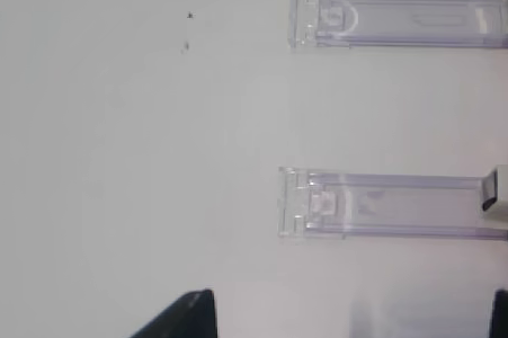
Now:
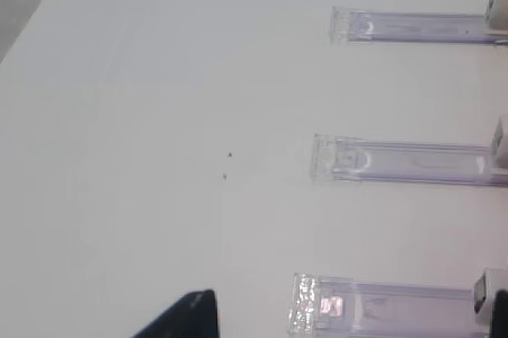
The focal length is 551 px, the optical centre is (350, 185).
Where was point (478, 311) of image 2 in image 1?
[486, 209]
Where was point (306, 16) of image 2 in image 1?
out of view
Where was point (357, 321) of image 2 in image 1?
[351, 218]
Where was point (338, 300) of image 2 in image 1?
[330, 195]
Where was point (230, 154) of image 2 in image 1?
[189, 14]
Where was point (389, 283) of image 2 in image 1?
[385, 173]
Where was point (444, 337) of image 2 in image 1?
[446, 232]
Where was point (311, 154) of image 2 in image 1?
[288, 13]
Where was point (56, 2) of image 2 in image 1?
out of view
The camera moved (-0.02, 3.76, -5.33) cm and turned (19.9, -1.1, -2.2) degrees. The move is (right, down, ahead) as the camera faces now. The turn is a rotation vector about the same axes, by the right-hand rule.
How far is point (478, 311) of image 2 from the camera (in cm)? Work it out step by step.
Match in image 1: (486, 209)
Lens distortion: small
With the camera's turn undone = (486, 209) rotated by (-19.9, 1.1, 2.2) degrees = (504, 419)
Parallax in y = 419 − 311 = 108 px
Pixels from centre = 419 − 185 = 234 px
Depth = (focal length × move down − pixels from centre × move ahead) / parallax = (551 × 3.76 − 234 × (-5.33)) / 108 = (2071.76 − (-1247.22)) / 108 = 3318.98 / 108 = 30.7 cm
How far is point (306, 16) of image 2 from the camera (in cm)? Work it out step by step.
Match in image 1: out of view, so can't triangulate
Depth by eye ≈ 49.6 cm
